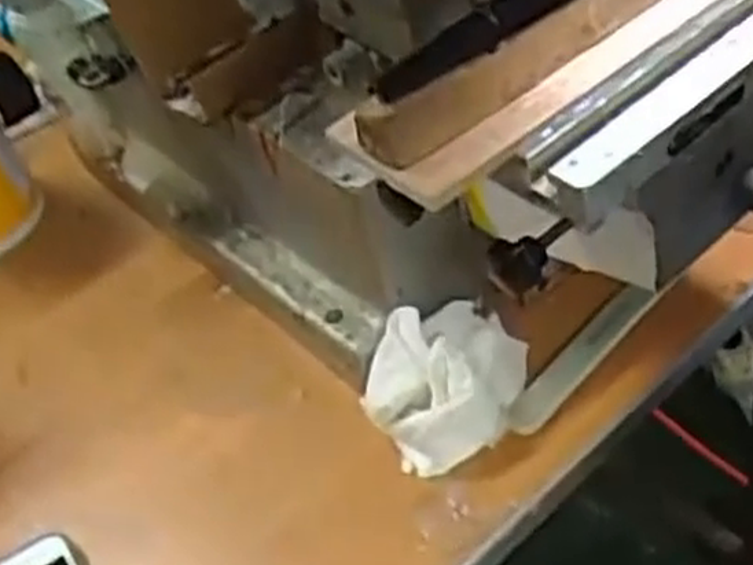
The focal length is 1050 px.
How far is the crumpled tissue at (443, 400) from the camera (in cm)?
59.0
